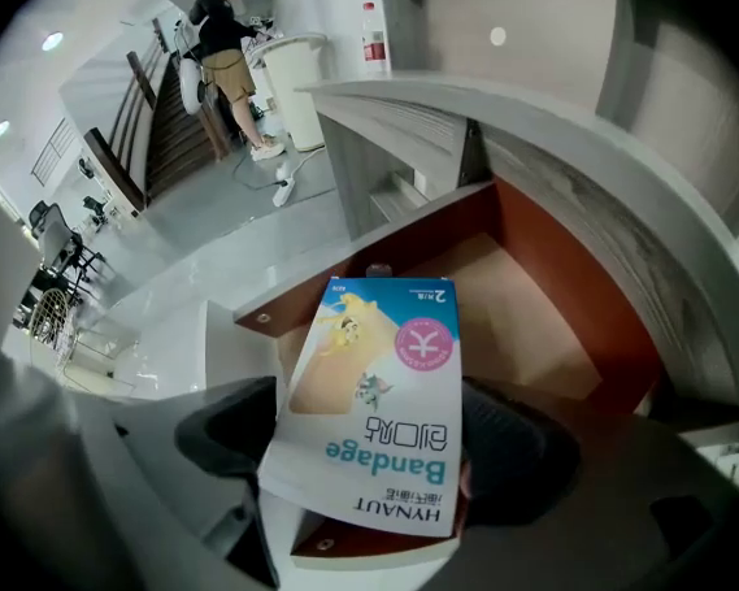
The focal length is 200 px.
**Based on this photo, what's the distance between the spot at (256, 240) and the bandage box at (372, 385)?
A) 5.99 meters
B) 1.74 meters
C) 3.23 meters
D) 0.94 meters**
D

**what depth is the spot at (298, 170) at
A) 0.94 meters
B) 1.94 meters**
A

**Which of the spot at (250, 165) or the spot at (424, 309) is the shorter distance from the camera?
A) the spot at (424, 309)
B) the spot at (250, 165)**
A

